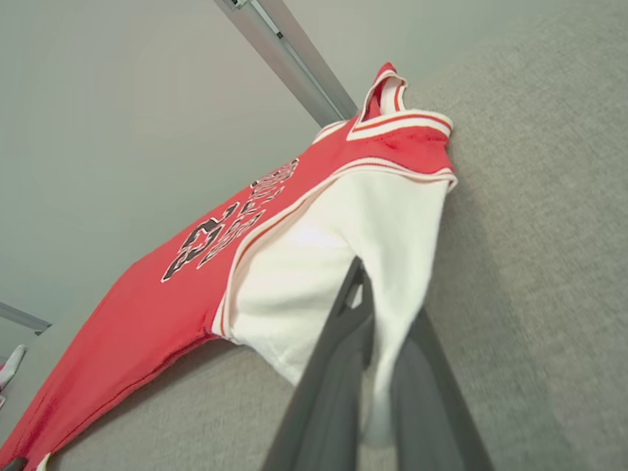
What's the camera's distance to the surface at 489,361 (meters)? 0.131
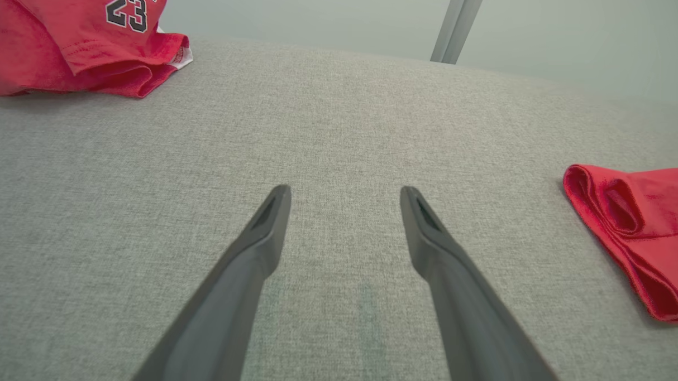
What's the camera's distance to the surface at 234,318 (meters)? 0.064
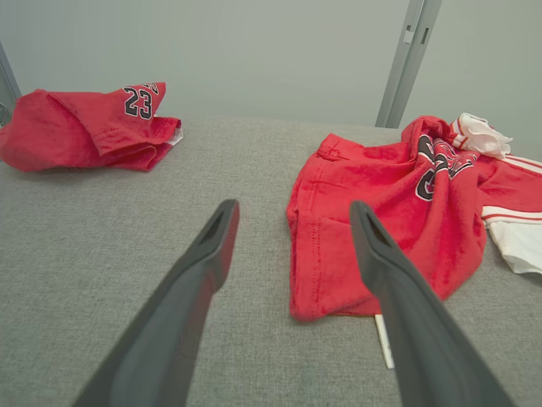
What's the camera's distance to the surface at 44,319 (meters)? 0.177
